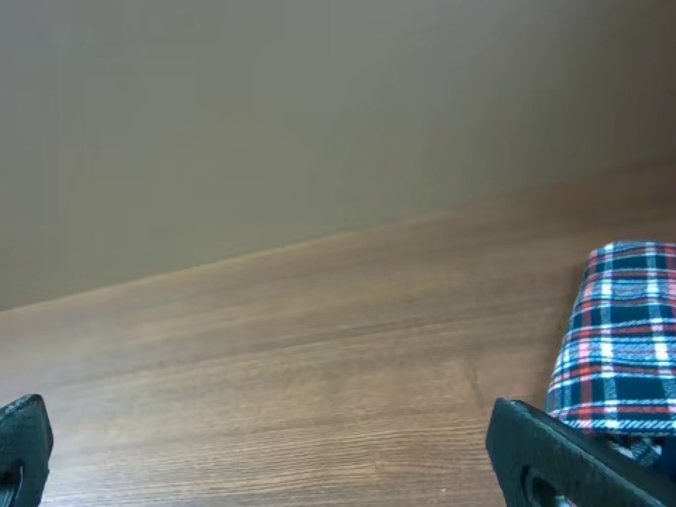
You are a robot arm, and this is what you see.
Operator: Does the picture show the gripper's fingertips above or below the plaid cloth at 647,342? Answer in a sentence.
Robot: The gripper's fingertips appear below the plaid cloth at 647,342 in the picture.
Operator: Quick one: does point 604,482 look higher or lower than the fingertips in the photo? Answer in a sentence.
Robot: Point 604,482 is lower in the photo.
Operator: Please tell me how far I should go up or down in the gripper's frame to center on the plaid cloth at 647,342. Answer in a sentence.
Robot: Move the gripper 95 mm down.
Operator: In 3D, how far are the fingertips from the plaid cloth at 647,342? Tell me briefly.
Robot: Estimated at 290 mm.
